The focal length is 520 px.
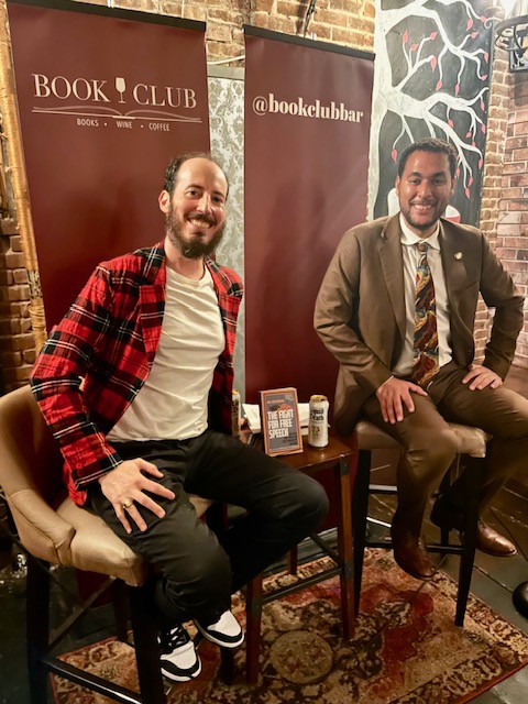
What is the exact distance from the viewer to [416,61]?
2727mm

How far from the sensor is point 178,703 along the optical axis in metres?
1.69

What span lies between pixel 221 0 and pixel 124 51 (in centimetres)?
71

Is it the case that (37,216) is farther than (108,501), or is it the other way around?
(37,216)

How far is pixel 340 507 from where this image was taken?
6.02ft

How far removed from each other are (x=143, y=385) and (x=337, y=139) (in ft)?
4.32

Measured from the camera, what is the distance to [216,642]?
162 cm

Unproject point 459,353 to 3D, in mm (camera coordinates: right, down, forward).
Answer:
(761, 6, 2027)

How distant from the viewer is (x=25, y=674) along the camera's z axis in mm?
1792

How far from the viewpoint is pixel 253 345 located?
2.19 metres

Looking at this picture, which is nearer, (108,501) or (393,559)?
(108,501)

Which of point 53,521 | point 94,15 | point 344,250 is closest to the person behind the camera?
point 53,521

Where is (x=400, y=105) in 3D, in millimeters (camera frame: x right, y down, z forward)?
(721, -1301, 2740)

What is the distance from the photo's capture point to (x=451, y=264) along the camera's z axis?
77.8 inches

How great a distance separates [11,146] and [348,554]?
2013mm

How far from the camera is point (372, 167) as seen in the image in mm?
2699

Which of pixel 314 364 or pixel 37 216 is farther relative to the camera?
pixel 314 364

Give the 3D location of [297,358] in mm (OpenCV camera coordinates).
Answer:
(149, 27, 2303)

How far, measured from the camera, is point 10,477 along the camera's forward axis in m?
1.31

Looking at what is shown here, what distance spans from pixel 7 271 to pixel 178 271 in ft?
3.69

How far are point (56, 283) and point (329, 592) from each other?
5.39 feet

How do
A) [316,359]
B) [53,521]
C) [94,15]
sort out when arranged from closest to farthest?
[53,521] → [94,15] → [316,359]

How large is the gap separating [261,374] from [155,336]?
0.80 meters
